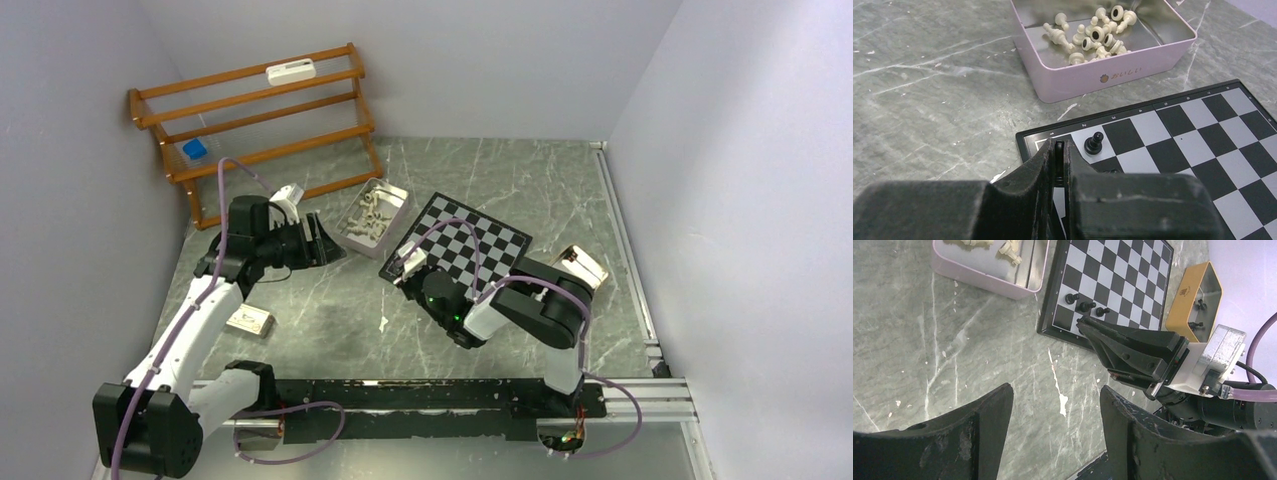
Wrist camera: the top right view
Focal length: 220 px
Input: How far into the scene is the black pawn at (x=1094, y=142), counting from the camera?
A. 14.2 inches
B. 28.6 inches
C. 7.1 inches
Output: C
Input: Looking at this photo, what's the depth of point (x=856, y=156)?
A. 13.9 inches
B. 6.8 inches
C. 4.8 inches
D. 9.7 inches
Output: B
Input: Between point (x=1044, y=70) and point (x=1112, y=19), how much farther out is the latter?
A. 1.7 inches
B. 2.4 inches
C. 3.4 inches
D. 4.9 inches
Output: D
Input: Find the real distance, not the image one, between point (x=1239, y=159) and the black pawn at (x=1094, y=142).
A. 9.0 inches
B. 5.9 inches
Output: B
